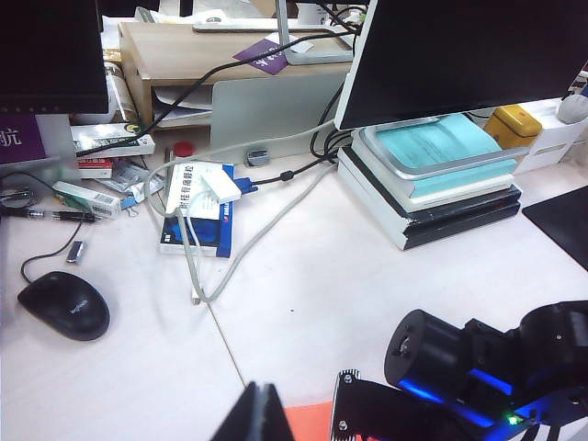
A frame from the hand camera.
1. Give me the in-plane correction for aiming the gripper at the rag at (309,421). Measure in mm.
15 millimetres right / 329 millimetres down
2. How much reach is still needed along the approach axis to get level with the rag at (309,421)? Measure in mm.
227 millimetres
